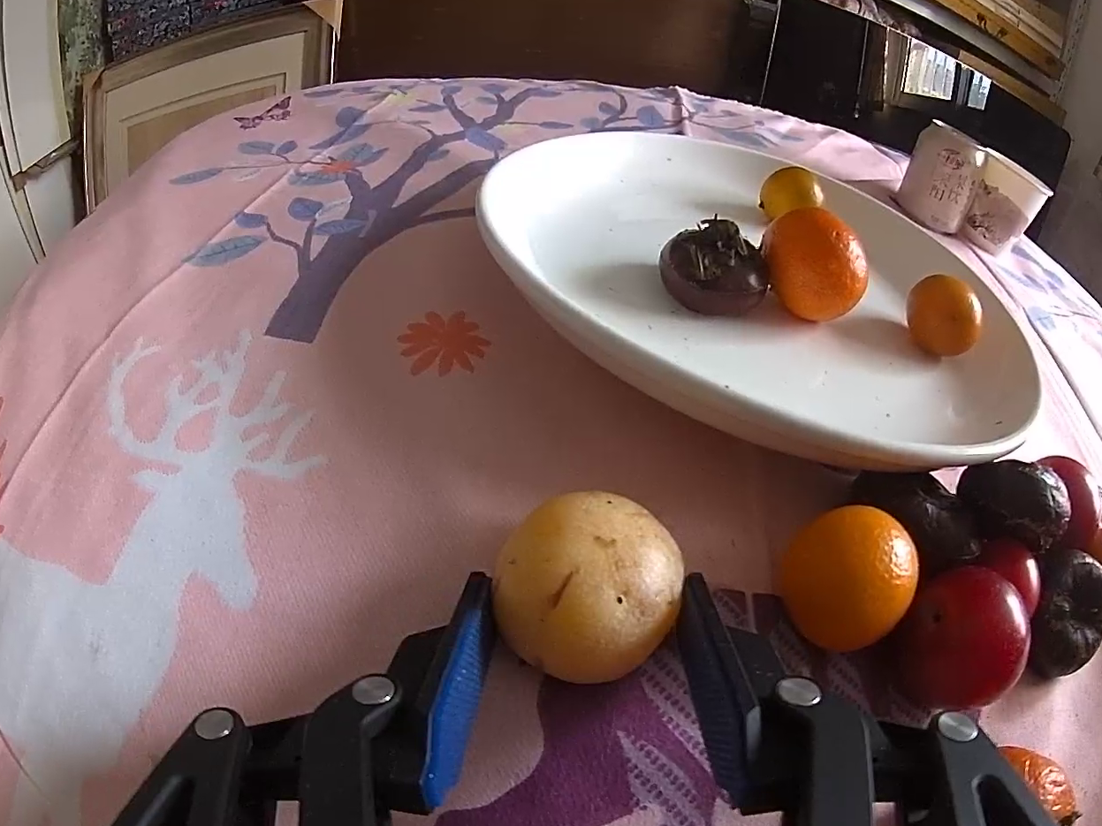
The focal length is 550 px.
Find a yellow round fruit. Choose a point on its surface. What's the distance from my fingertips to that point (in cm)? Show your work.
Where the fingertips would meet: at (583, 597), depth ≈ 13.1 cm
Yellow round fruit: at (589, 578), depth ≈ 10.3 cm
Ahead = object depth − fingertip depth = 10.3 − 13.1 = -2.8 cm
Right of the fingertips ≈ 0.1 cm
Down from the fingertips ≈ -1.1 cm
Distance = √(ahead² + right² + down²) = √((-2.8)² + 0.1² + (-1.1)²) = 3.0 cm
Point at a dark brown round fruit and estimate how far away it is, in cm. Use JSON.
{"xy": [1015, 498], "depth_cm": 11.9}
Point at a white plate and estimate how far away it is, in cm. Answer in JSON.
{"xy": [579, 215], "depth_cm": 23.5}
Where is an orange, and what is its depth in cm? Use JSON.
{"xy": [848, 570], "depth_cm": 11.1}
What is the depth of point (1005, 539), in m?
0.12
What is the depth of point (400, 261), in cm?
21.4
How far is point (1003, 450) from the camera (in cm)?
12.9
